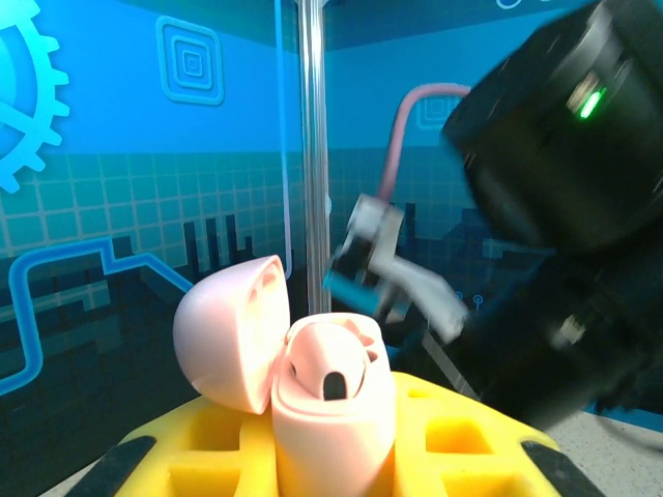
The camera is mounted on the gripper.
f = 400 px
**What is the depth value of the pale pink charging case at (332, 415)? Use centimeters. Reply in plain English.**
Along the camera's viewing axis, the pale pink charging case at (332, 415) is 5.7 cm out.

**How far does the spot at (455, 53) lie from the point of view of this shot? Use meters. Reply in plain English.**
Measured from the camera, the spot at (455, 53) is 0.670 m away.

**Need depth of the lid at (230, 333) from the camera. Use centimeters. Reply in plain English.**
The camera sees the lid at (230, 333) at a depth of 6.1 cm.

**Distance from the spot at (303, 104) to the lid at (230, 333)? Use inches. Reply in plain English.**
The distance separating the lid at (230, 333) and the spot at (303, 104) is roughly 32.1 in.

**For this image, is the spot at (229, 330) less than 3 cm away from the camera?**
No.

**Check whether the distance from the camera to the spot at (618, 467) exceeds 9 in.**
Yes.

